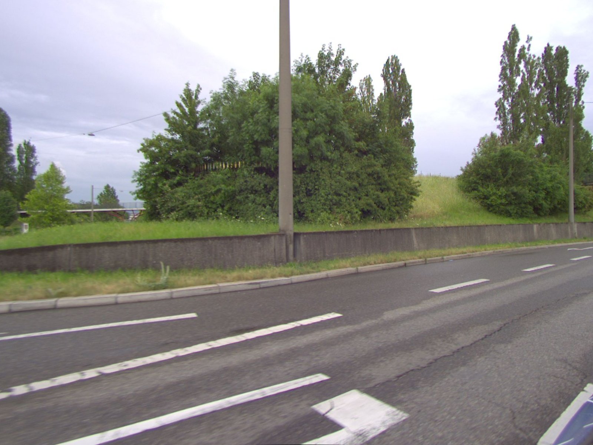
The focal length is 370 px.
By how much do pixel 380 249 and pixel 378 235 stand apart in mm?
528

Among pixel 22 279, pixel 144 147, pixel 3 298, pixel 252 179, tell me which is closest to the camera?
pixel 3 298

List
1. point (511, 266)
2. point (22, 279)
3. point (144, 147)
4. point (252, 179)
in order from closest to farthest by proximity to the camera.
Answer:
point (22, 279), point (511, 266), point (252, 179), point (144, 147)

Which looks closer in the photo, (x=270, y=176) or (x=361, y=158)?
(x=270, y=176)

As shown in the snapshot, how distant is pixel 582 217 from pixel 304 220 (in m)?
32.2

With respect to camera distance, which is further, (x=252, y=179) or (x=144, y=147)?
(x=144, y=147)

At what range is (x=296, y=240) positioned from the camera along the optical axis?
1184 cm

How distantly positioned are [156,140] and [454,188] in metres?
22.2

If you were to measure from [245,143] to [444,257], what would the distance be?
938cm

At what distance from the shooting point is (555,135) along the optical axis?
43.9 m

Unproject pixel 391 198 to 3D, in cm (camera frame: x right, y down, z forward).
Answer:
(445, -110, 1719)

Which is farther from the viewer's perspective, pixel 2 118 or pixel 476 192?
pixel 2 118

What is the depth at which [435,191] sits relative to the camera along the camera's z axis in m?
27.5

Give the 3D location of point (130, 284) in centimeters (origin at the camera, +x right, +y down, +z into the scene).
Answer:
(-356, 129, 797)

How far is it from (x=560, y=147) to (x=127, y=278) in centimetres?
6049

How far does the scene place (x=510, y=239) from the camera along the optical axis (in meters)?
22.4

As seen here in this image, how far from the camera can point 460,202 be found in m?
25.2

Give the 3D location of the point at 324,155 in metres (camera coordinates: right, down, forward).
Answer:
(1.23, -2.90, 16.51)

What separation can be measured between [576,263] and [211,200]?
48.9 feet

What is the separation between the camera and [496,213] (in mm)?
25488

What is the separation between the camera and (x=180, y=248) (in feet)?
31.5

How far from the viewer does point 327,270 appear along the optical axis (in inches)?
413

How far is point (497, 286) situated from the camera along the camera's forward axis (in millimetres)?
8661
